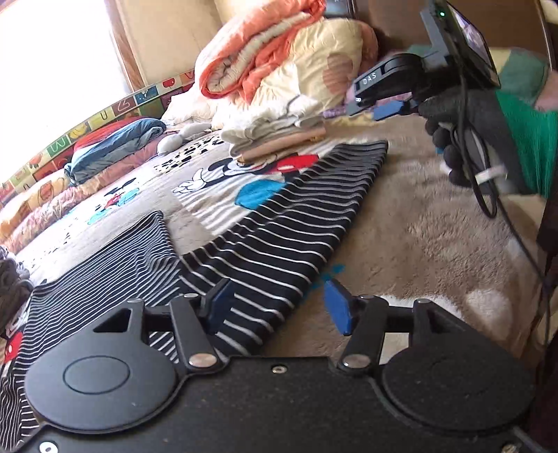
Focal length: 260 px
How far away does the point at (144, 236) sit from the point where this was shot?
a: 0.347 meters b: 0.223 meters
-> a
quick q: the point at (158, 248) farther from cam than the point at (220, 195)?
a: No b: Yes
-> a
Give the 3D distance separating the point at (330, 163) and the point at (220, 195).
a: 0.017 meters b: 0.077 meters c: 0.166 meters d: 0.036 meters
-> c
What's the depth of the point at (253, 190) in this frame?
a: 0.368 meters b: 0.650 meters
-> a
